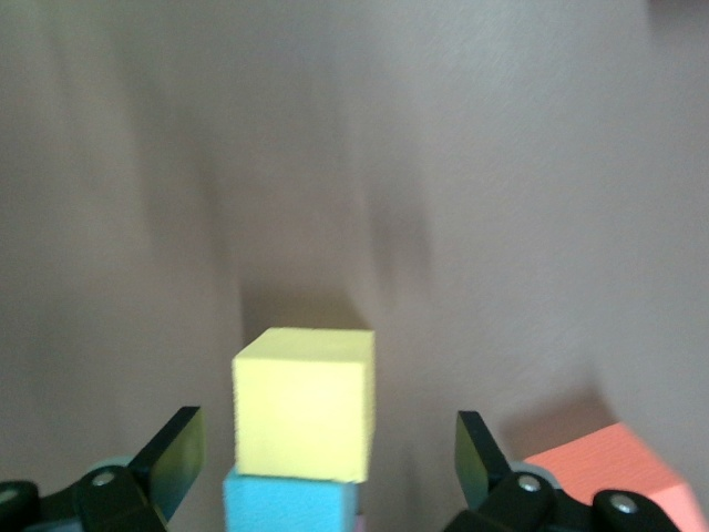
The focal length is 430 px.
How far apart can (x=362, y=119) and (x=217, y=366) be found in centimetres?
17.2

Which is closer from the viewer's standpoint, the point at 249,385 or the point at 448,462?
the point at 249,385

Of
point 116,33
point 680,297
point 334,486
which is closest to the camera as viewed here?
point 334,486

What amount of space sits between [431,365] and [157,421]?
0.18m

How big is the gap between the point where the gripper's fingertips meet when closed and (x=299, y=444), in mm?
45

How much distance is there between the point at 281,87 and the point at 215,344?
6.20 inches

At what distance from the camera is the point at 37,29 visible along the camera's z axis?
0.26m

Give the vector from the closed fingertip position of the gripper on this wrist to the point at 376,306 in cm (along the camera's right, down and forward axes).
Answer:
(2.1, -4.1, 8.6)

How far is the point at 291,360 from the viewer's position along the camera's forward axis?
0.20m

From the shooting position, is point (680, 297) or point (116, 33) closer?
point (680, 297)

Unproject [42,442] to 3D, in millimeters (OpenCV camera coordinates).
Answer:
(-212, 116, 287)

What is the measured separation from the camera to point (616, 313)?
0.770ft

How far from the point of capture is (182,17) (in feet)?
0.80

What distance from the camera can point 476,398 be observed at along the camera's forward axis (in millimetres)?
249

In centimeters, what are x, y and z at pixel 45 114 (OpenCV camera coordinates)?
(-19.1, -9.6, 26.1)

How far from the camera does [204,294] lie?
0.26m

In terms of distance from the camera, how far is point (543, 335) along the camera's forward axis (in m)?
0.24

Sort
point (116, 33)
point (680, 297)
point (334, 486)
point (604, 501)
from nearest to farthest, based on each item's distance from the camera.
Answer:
point (604, 501)
point (334, 486)
point (680, 297)
point (116, 33)

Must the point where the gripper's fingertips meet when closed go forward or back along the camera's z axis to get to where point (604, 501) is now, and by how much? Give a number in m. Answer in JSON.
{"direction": "back", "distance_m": 0.068}

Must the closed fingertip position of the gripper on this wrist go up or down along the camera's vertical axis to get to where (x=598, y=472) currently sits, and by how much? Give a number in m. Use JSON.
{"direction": "down", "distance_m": 0.039}

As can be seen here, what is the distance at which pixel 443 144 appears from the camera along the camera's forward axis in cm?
23.6

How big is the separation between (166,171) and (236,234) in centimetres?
5.7

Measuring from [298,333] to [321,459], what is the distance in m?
0.07

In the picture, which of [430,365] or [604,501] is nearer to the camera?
[604,501]

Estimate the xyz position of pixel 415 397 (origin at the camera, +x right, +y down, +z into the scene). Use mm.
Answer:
(34, 75, 253)

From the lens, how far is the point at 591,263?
23.4 centimetres

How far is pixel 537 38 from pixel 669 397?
0.21 m
